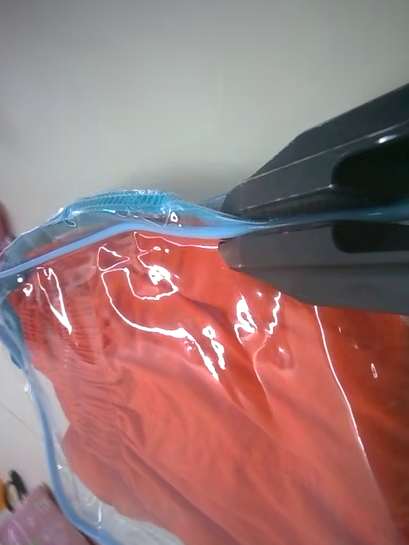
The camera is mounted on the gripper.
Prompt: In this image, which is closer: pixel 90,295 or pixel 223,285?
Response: pixel 223,285

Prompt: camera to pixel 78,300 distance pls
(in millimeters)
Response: approximately 153mm

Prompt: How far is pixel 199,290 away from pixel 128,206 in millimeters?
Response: approximately 36mm

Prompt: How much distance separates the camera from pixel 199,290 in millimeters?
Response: approximately 113mm

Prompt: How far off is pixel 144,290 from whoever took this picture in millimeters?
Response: approximately 130mm

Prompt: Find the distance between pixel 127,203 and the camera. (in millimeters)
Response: approximately 110mm

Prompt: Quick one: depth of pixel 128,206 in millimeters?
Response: approximately 109mm

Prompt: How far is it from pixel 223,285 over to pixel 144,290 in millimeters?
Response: approximately 38mm

